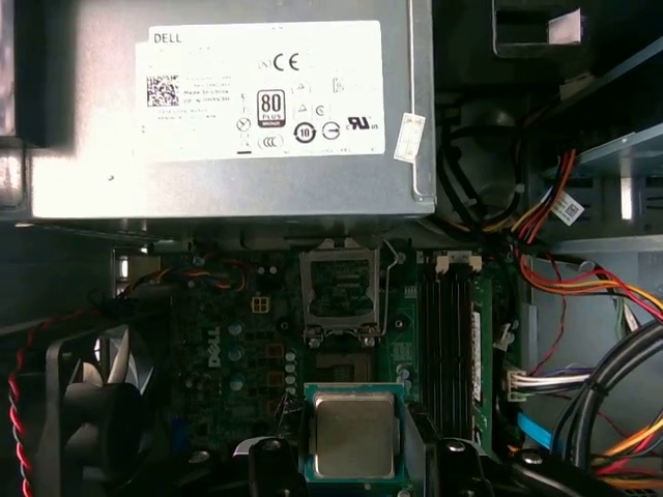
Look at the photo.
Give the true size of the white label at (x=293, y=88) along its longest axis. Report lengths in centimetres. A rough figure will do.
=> Roughly 8 centimetres at its longest.
